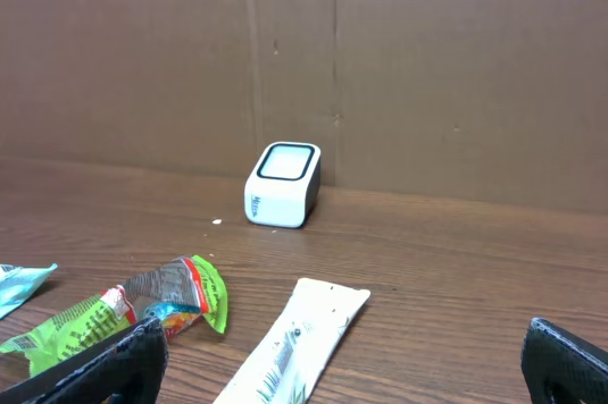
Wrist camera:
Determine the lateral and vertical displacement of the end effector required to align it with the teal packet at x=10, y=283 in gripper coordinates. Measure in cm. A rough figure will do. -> 33 cm left, 15 cm down
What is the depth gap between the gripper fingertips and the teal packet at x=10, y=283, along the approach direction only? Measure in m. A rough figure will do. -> approximately 0.22 m
